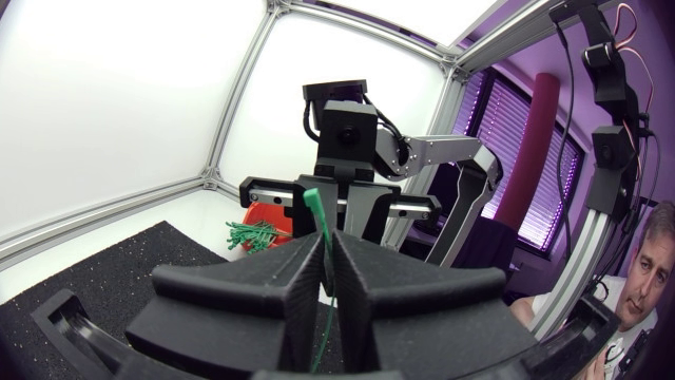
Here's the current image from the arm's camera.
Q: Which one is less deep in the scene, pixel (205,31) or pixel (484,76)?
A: pixel (205,31)
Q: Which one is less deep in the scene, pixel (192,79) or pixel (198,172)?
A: pixel (192,79)
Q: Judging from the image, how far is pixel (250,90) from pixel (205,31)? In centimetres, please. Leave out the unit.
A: 32
